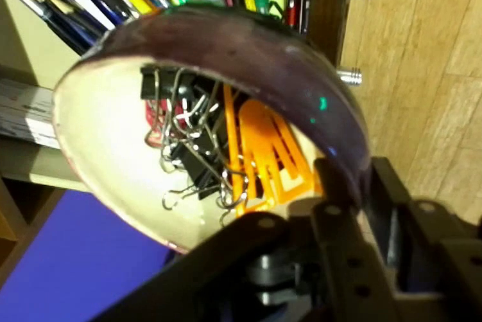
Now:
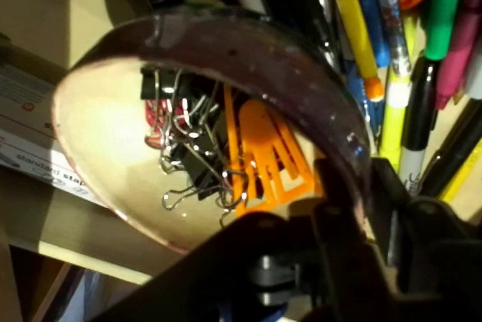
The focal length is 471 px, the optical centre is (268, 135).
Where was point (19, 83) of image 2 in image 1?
[8, 87]
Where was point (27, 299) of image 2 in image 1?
[27, 212]
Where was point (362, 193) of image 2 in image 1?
on the gripper
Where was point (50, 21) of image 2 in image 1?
[13, 46]
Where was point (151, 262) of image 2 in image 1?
hidden
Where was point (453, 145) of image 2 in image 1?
hidden
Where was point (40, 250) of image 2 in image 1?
[32, 179]
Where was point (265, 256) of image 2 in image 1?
on the gripper
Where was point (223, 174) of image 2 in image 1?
moved
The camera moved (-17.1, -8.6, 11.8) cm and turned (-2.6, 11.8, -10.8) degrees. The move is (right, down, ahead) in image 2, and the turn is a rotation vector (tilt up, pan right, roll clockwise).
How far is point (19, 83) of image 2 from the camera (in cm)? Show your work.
In image 1: (8, 87)
Lens distortion: small
Without the rotation = (8, 87) rotated by (2.6, -11.8, 10.8) degrees = (-121, -10)
Shift in x = -121 - 19 = -140 px
Pixels from centre = -121 - 268 = -389 px
Depth = (focal length × move right - pixels from centre × move ahead) / shift = (471 × (-17.1) - (-389) × 11.8) / (-140) = (-8054.1 - (-4590.2)) / (-140) = -3463.9 / (-140) = 24.7 cm
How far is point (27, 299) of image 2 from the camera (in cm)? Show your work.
In image 1: (27, 212)
Lens distortion: small
Without the rotation = (27, 212) rotated by (2.6, -11.8, 10.8) degrees = (-120, 137)
Shift in y = 137 - 299 = -162 px
Pixels from centre = 137 - 135 = 2 px
Depth = (focal length × move down - pixels from centre × move ahead) / shift = (471 × (-8.6) - 2 × 11.8) / (-162) = (-4050.6 - 23.6) / (-162) = -4074.2 / (-162) = 25.1 cm
